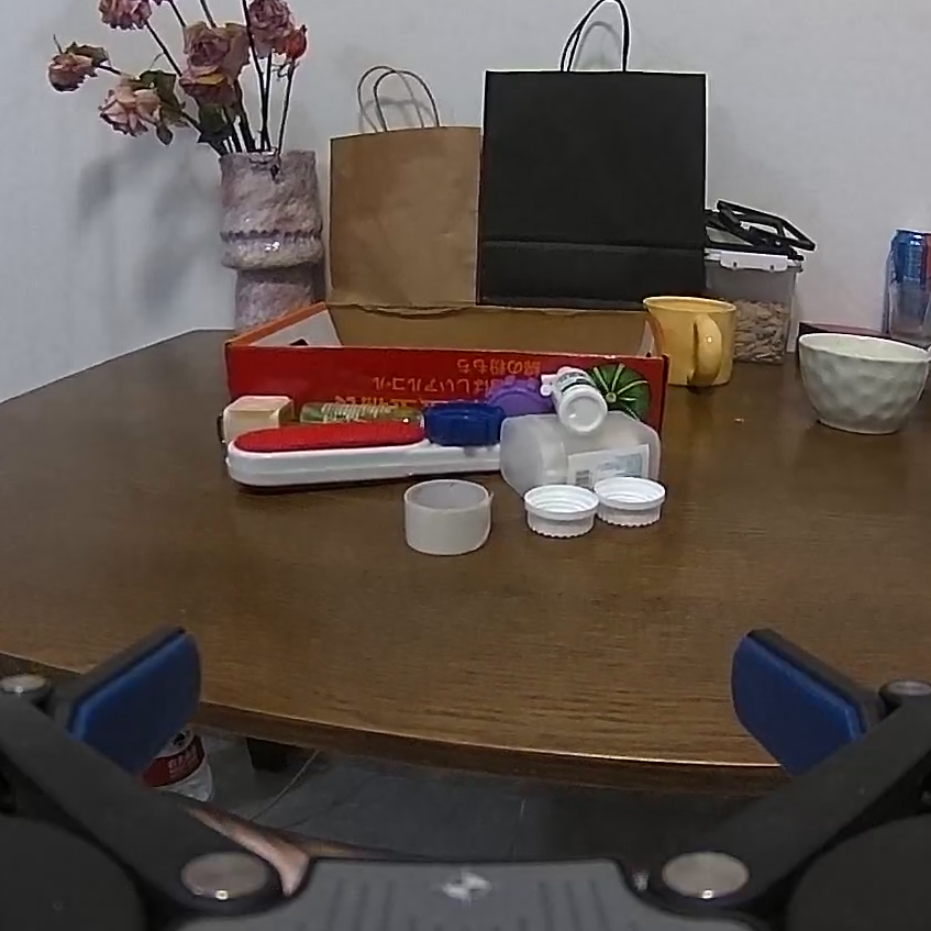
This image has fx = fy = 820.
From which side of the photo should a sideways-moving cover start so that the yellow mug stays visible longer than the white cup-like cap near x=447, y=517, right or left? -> left
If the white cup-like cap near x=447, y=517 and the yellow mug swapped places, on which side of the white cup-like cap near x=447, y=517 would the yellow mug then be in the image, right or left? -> left
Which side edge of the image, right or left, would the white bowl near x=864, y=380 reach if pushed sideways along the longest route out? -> left
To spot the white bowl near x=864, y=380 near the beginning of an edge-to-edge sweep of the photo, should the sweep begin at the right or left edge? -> right
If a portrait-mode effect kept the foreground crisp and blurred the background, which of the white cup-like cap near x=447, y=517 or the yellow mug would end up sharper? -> the white cup-like cap
